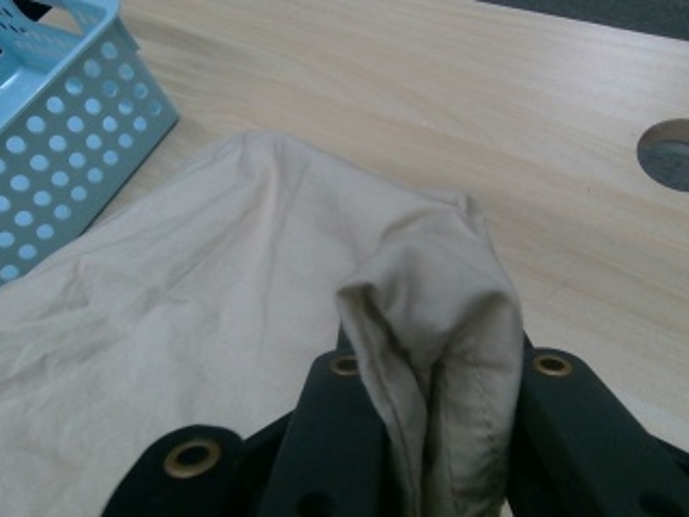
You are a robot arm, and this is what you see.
<question>distance from camera to the point at 257,95?</question>
<answer>13.4 inches</answer>
<question>I want to know how far the point at 52,44 is from the camera.</question>
<answer>14.6 inches</answer>
<question>Give the depth of the point at 659,360 relative to the camera.</question>
<answer>7.7 inches</answer>
<question>Answer this for the image: the point at 128,162 closer to the camera than the point at 453,397? (yes/no)</question>
<answer>no</answer>
<question>Say whether the point at 91,102 is located less than 20 inches from the camera that shot this. (yes/no)</question>
<answer>yes</answer>
<question>How far is the point at 659,360 to the point at 257,95?</question>
<answer>11.6 inches</answer>
<question>What's the range from the camera to the point at 474,164?</question>
<answer>10.6 inches</answer>
